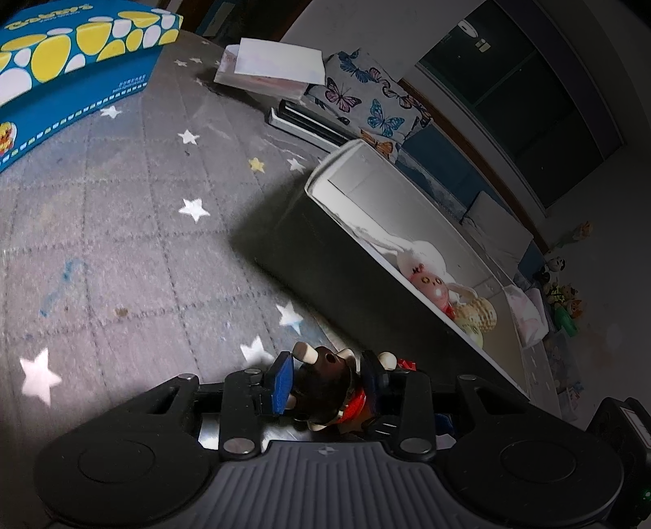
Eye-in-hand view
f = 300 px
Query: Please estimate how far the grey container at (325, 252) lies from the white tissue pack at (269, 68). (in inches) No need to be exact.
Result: ~12 inches
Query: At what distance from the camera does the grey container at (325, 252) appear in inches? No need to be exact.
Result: ~8 inches
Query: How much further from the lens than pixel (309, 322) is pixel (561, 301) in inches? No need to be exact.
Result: ~68 inches
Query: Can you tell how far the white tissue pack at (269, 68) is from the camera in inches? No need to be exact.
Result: ~12 inches
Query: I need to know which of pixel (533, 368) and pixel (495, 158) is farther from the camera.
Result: Pixel (495, 158)
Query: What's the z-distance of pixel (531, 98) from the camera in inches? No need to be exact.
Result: ~75 inches
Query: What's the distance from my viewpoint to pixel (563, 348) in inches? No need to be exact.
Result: ~62 inches
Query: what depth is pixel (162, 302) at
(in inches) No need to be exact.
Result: ~6 inches
